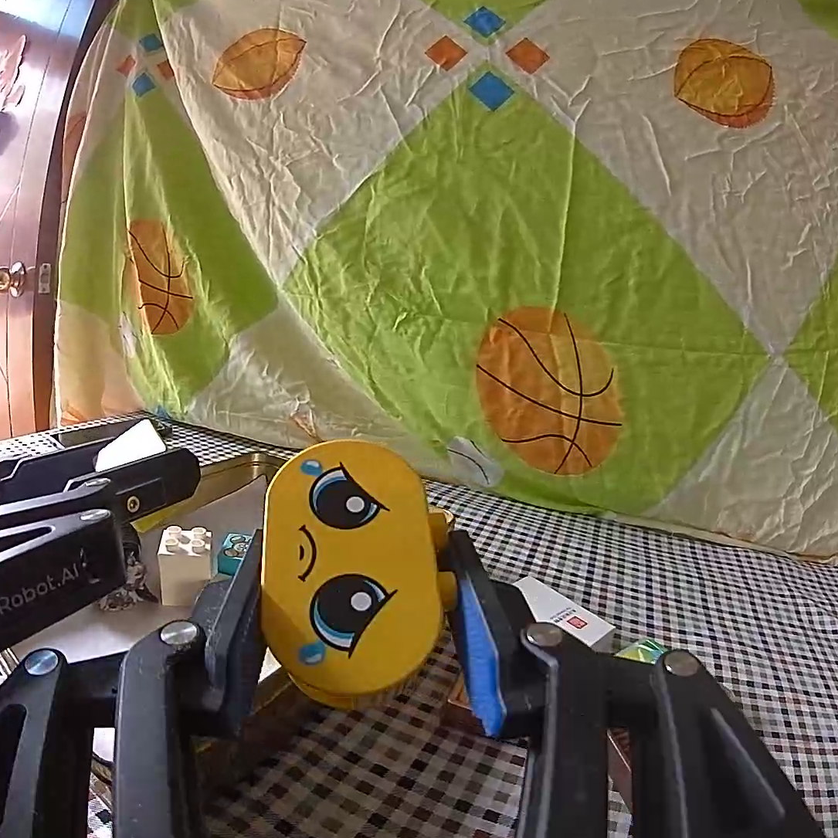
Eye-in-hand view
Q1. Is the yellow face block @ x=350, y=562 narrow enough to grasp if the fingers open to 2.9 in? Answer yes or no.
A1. Yes.

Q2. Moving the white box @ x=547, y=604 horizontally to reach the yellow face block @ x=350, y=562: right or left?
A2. left

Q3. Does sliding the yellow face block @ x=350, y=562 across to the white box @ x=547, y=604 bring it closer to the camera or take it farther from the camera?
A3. farther

